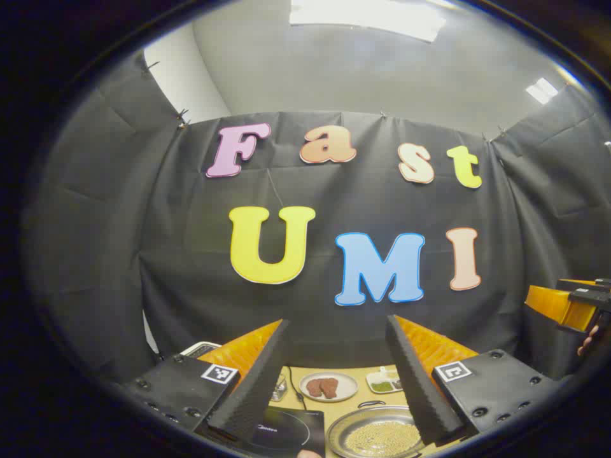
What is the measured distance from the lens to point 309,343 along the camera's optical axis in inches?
28.12

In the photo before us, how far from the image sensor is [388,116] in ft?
3.434

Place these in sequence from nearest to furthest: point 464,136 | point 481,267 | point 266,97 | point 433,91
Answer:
point 481,267, point 464,136, point 433,91, point 266,97

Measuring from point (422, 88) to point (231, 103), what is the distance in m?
2.754

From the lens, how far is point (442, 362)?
62 mm

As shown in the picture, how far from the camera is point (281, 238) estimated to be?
0.839 meters

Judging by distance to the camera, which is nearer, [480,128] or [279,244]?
[279,244]

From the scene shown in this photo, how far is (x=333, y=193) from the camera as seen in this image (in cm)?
88.0

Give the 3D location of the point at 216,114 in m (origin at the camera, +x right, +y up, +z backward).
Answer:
(-1.339, 1.821, -2.252)

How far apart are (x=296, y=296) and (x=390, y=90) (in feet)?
9.105

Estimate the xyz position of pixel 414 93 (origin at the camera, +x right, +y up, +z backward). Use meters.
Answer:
(1.298, 1.997, -1.762)

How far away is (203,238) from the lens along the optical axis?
843 mm

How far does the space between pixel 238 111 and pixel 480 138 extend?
3244 mm

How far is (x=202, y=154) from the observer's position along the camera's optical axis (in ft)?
3.185

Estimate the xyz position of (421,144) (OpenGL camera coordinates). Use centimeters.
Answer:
(65.6, 57.4, -94.8)

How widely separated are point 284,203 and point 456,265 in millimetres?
857

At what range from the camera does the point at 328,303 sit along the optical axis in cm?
75.1

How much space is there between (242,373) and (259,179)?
0.940m

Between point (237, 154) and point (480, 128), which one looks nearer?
point (237, 154)

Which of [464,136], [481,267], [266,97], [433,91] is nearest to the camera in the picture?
[481,267]

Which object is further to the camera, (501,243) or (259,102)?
(259,102)

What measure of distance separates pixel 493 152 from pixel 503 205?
18.56 inches

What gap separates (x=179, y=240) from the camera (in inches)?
33.00
